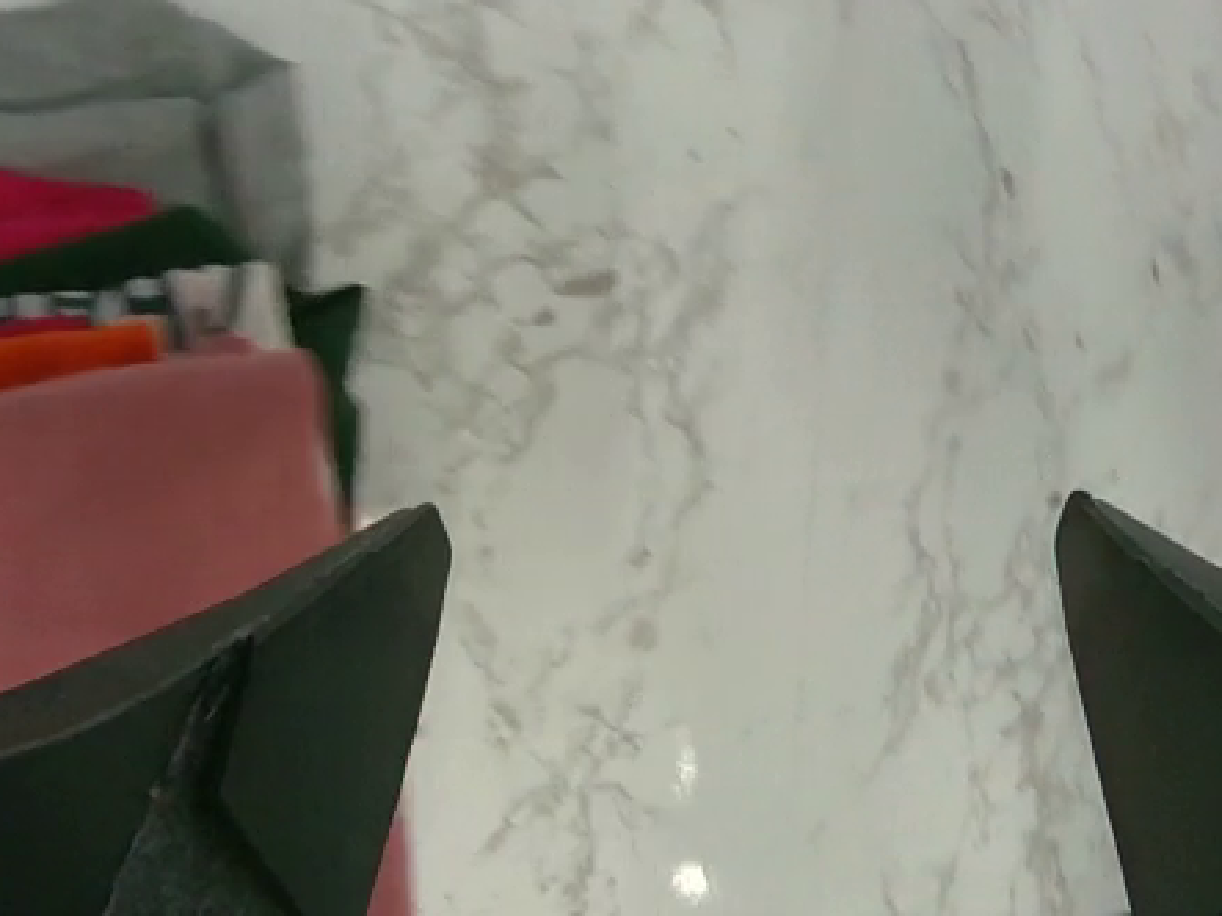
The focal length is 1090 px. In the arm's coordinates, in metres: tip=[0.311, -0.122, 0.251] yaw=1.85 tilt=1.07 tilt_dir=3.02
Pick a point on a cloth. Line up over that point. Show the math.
Cloth: pixel (100, 86)
Spot straight below the gripper: (311, 494)
Offset right in the picture ≈ -0.063 m
Offset up in the picture ≈ 0.115 m
Picture right, in the arm's axes = (cos(yaw), sin(yaw)) = (cos(1.85), sin(1.85)) = (-0.276, 0.961)
Picture up, in the arm's axes = (-sin(yaw), cos(yaw)) = (-0.961, -0.276)
Move = offset right × picture right + offset up × picture up = -0.063 × (-0.276, 0.961) + 0.115 × (-0.961, -0.276) = (-0.093, -0.092) m
Goal = tip + move = (0.311, -0.122) + (-0.093, -0.092) = (0.218, -0.214) m
Distance to move = √((-0.093)² + (-0.092)²) = 0.131 m
Lined up to begin with (within 0.02 m)? 0.131 ≥ 0.02, so no
